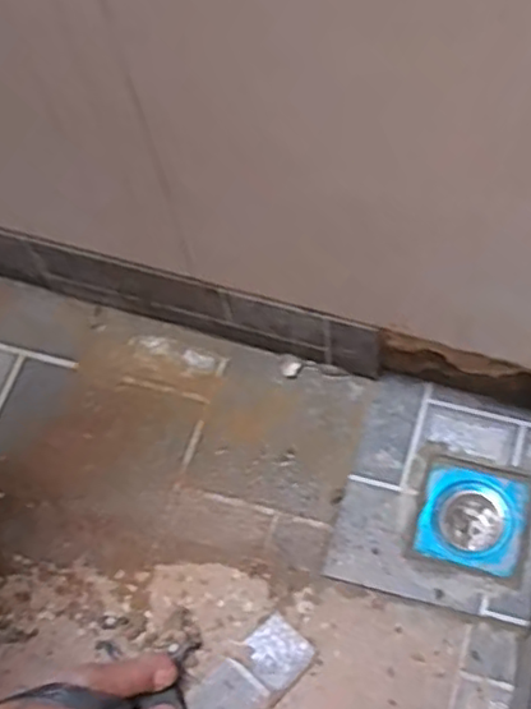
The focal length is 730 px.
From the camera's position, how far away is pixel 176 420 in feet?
2.449

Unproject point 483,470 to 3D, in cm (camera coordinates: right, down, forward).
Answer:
(21.3, 11.2, 68.9)

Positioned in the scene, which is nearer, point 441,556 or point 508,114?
point 508,114

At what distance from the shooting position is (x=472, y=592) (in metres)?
0.626

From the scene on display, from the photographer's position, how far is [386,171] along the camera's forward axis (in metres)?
0.553

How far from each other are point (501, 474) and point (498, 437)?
0.039 metres

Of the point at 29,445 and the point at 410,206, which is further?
the point at 29,445

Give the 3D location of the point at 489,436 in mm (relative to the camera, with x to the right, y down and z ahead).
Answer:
(223, 80, 704)

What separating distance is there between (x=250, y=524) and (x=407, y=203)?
315 millimetres

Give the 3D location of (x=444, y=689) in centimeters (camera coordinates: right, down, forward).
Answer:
(15.6, 28.9, 57.8)

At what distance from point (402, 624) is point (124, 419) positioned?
1.123ft

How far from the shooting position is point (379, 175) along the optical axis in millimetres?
558

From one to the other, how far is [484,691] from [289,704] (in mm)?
173

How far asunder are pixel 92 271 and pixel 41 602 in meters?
0.331

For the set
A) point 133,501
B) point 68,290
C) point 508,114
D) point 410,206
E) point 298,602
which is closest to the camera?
point 508,114

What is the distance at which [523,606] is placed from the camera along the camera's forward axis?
1.997 ft

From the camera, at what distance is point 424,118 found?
19.73 inches

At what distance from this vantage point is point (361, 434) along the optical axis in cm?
71.7

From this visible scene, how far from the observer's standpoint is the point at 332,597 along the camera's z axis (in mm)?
635

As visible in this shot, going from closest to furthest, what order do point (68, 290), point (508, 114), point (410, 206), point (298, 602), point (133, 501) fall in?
point (508, 114), point (410, 206), point (298, 602), point (133, 501), point (68, 290)

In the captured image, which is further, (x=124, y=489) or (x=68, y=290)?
(x=68, y=290)

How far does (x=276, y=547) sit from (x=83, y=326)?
0.312 meters

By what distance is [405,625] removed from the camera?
0.614m
